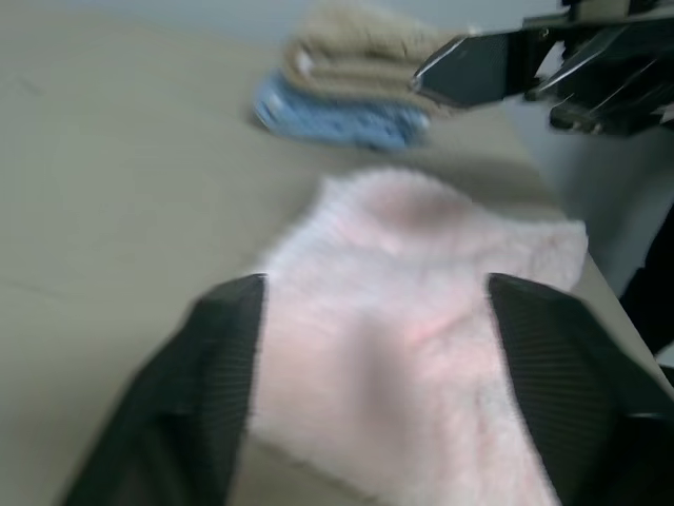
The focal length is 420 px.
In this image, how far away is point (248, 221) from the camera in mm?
232

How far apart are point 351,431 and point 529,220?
20.5cm

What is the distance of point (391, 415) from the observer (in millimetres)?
143

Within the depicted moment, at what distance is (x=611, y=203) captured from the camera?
854 millimetres

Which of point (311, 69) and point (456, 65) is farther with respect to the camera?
point (311, 69)

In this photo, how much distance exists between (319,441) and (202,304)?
0.07 m

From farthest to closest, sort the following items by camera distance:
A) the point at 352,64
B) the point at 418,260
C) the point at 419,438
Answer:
the point at 352,64
the point at 418,260
the point at 419,438

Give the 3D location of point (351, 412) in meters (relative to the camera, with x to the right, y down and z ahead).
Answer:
(0.005, 0.054, 0.142)

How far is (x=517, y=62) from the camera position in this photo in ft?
0.58

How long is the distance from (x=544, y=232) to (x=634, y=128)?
114 mm

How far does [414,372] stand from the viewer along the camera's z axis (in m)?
0.16

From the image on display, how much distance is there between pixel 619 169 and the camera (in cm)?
82.0

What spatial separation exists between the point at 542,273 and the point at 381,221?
0.10 metres

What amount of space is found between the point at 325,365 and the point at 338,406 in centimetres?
1.7

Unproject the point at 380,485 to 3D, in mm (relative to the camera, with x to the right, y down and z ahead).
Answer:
(14, 70, 125)

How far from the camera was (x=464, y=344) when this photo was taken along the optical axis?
170 mm

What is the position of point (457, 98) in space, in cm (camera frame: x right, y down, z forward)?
(5.0, -6.4, 17.0)

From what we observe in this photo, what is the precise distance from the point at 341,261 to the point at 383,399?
7.9 centimetres

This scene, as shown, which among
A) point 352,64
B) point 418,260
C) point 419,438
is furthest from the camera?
point 352,64

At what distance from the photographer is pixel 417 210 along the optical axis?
0.867 ft

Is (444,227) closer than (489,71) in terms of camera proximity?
No

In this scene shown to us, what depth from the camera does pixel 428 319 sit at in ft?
0.59
